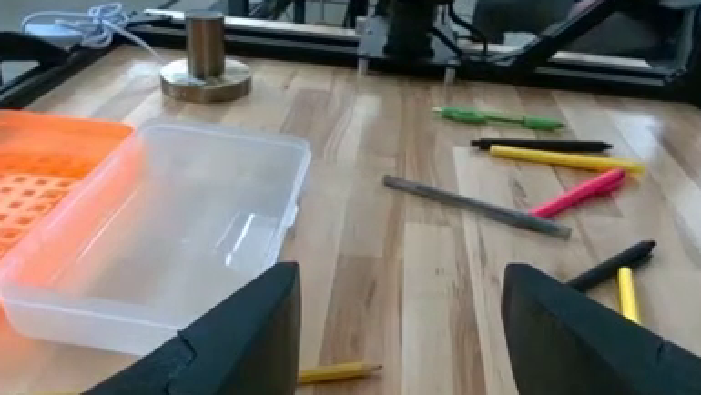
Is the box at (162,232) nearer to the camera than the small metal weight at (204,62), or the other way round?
box
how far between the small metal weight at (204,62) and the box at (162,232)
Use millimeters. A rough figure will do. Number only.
272
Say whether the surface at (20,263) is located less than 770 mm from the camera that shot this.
Yes
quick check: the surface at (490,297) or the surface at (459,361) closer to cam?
surface at (459,361)
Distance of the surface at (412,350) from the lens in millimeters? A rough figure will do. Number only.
323
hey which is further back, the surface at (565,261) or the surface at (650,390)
surface at (565,261)
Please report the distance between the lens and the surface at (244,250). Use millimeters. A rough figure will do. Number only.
388
